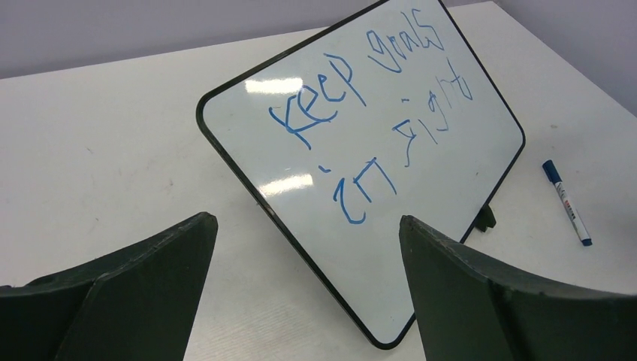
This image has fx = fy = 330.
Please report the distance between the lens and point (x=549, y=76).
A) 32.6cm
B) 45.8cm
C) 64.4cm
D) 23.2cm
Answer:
C
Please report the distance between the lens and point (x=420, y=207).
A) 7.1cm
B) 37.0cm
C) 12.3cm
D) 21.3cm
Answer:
B
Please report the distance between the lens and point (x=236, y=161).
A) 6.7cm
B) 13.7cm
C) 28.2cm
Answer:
C
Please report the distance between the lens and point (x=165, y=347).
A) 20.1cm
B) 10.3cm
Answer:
B
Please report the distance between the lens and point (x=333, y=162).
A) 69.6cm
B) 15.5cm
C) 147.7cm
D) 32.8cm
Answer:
D
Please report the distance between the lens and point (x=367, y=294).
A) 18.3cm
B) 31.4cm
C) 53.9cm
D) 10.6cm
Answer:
B
